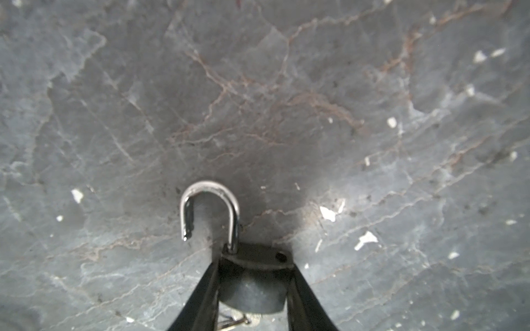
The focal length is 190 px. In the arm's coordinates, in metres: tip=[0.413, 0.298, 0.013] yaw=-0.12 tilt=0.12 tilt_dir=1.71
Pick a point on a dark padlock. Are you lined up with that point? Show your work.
Dark padlock: pixel (252, 289)
Spot straight below the gripper: (251, 272)
Offset right in the image ~ 0.000 m
Offset up in the image ~ 0.007 m, ignoring height (the point only appears below the landing spot because of the viewpoint)
Image right, in the arm's axes = (cos(yaw), sin(yaw)) = (cos(-0.12), sin(-0.12)) = (0.993, -0.120)
Image up, in the arm's axes = (-sin(yaw), cos(yaw)) = (0.120, 0.993)
Move = offset right * image right + offset up * image up = 0.000 * (0.993, -0.120) + 0.007 * (0.120, 0.993) = (0.001, 0.007) m
Goal = tip + move = (0.413, 0.298) + (0.001, 0.007) = (0.414, 0.305) m
Length of the move = sqrt(0.001**2 + 0.007**2) = 0.007 m
Lined up (within 0.02 m)? 0.007 < 0.02, so yes
